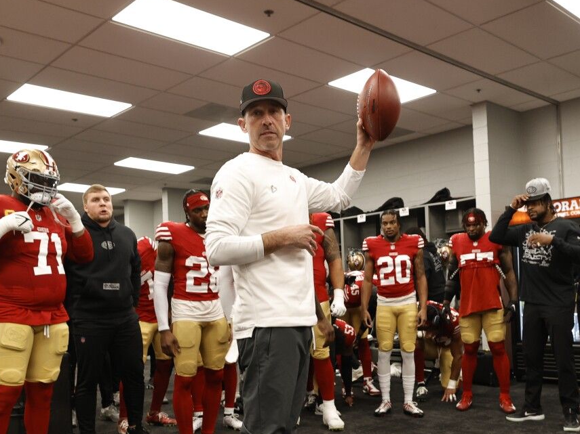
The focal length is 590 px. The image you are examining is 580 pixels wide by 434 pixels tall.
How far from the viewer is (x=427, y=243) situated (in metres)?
6.45

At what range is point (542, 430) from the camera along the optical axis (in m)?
3.99

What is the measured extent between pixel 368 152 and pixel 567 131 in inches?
272

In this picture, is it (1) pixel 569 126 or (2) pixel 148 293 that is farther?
(1) pixel 569 126

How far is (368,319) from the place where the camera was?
5.09 metres

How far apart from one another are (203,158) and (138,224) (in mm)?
4661

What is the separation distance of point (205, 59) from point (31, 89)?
7.38ft

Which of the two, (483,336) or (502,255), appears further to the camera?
(483,336)

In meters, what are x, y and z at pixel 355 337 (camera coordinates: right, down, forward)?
(0.59, 1.08, 5.25)

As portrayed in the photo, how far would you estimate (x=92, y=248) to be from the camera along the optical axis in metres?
3.37

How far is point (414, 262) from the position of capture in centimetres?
495

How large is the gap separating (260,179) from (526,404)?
3.40m

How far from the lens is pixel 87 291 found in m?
3.64

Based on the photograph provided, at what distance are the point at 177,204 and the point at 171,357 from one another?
1011 centimetres

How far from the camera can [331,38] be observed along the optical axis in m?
5.80

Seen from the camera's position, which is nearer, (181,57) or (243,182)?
(243,182)

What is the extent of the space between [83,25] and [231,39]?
134cm

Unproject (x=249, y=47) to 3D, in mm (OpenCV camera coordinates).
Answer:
(-402, -1695, 5973)

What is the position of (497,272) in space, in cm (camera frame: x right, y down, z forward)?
(175, 47, 493)

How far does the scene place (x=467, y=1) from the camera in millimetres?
5128

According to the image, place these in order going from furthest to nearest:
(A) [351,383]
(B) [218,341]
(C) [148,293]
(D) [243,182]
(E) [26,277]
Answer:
(A) [351,383] → (C) [148,293] → (B) [218,341] → (E) [26,277] → (D) [243,182]

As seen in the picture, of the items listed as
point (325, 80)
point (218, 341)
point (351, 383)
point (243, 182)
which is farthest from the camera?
point (325, 80)

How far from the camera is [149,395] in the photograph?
6.22m
